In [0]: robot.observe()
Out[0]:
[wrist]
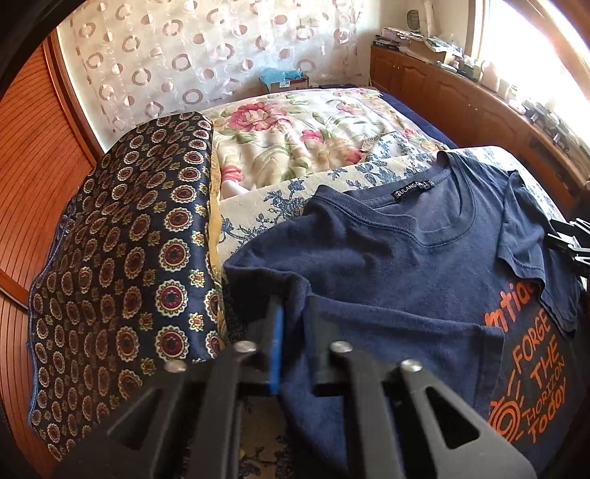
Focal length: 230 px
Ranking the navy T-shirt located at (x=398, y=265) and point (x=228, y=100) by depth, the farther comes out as point (x=228, y=100).
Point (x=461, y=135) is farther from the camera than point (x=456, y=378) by 0.924 meters.
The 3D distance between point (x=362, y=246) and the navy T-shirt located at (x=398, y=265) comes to 0.029 meters.
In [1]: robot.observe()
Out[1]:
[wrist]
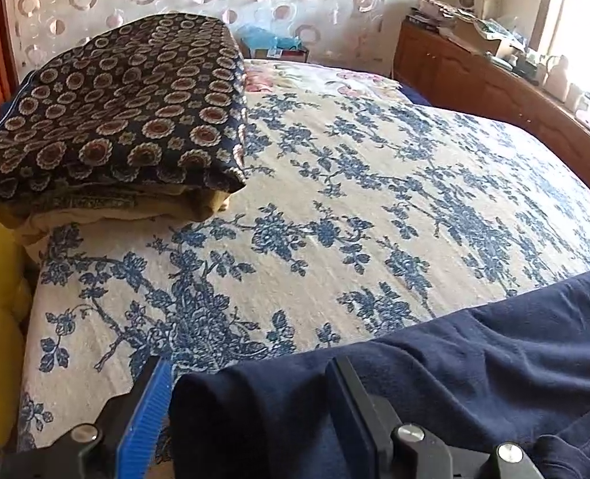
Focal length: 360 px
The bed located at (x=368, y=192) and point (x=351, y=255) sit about 0.071 meters from each other.
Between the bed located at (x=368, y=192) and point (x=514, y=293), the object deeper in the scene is the bed located at (x=368, y=192).
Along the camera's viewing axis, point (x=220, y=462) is 0.106 meters out.
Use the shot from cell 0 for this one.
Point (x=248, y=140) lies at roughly 0.747 meters from the camera.
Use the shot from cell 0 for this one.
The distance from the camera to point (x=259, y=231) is 0.182 meters.
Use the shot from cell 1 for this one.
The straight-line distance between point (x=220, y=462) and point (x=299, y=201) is 0.171 meters.
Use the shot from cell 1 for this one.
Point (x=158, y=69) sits 0.216 meters from the camera.
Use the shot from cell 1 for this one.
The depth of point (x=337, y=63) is 2.019 meters.
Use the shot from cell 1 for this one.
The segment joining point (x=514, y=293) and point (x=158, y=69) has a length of 0.293 meters.
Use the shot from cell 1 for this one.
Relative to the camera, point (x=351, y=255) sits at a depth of 0.209 meters.
